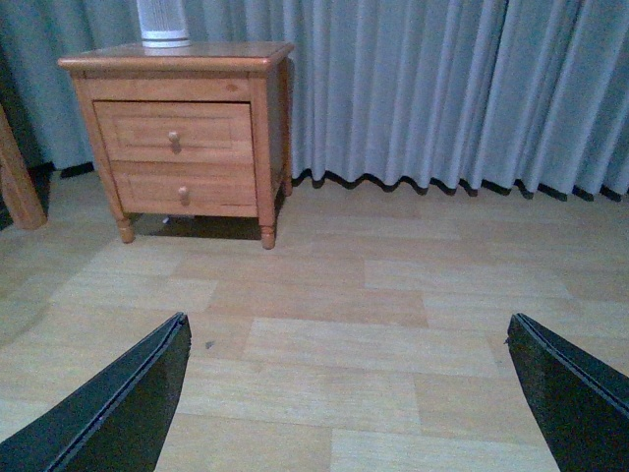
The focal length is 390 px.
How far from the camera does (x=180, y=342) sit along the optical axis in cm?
9.5

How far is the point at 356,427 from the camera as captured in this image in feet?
2.13

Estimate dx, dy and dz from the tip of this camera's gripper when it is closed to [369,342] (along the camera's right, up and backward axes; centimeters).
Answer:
(10.6, -19.2, -72.1)

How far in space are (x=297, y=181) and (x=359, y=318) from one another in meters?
0.77

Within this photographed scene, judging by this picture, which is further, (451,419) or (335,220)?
(335,220)

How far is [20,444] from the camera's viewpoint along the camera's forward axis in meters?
0.06

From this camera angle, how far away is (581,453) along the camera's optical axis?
78mm

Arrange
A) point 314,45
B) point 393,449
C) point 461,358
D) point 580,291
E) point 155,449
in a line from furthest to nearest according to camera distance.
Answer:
1. point 314,45
2. point 580,291
3. point 461,358
4. point 393,449
5. point 155,449

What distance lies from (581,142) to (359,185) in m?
0.72

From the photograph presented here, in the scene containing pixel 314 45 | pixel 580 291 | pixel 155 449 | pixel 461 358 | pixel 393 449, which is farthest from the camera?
pixel 314 45

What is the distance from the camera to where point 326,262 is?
1.07 metres

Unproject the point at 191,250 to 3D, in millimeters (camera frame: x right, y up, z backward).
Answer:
(-351, -27, -1112)

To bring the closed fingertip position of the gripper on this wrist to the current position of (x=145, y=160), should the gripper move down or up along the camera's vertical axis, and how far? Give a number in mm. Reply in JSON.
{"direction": "up", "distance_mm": 219}

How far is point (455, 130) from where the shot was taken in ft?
4.17

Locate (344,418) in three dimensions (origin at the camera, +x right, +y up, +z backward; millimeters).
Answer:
(50, -302, -663)

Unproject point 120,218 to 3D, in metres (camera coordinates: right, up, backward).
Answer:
(-0.524, 0.059, -1.050)

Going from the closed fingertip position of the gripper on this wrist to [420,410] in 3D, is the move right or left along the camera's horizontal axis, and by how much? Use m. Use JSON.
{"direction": "right", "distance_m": 0.175}

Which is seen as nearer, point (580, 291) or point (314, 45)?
point (580, 291)

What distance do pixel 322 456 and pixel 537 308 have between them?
62.1cm

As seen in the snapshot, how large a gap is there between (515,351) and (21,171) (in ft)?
4.47

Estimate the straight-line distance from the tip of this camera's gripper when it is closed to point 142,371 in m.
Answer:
0.05

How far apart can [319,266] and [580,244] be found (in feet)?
2.53

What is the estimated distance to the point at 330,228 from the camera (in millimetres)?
1218

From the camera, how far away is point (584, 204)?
1.33 m

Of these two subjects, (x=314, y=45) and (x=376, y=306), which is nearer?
(x=376, y=306)

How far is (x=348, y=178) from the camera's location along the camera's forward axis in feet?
4.60

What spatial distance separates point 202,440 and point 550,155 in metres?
1.31
